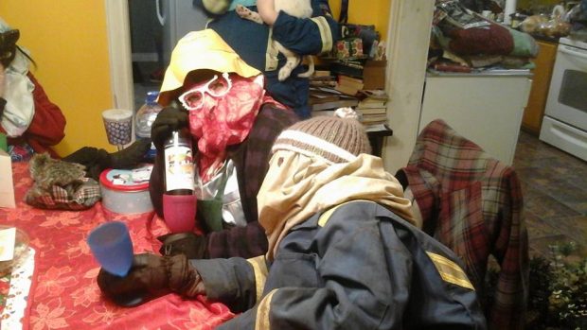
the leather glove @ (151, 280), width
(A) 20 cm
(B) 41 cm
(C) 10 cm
C
